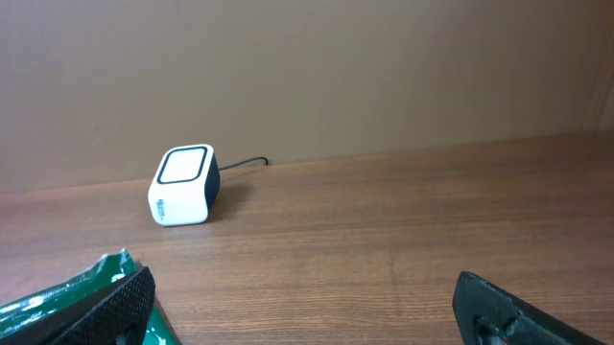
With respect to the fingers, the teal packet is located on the left.
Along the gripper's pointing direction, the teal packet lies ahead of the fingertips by 16.6 centimeters.
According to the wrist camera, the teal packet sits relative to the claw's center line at 20.2 centimeters down.
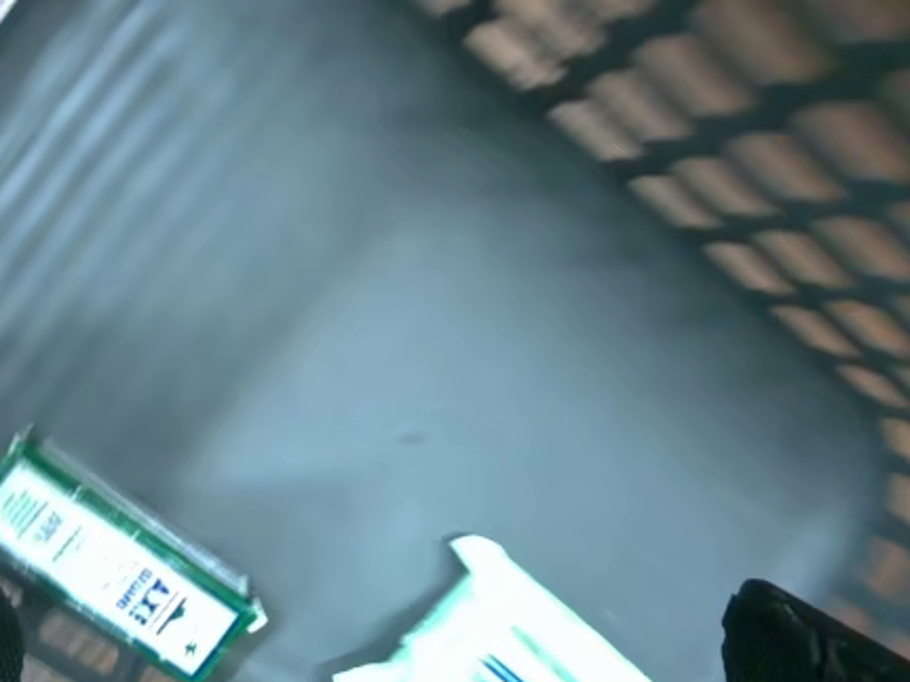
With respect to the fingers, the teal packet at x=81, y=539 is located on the left.
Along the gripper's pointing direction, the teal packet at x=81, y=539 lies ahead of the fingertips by 9.6 centimeters.
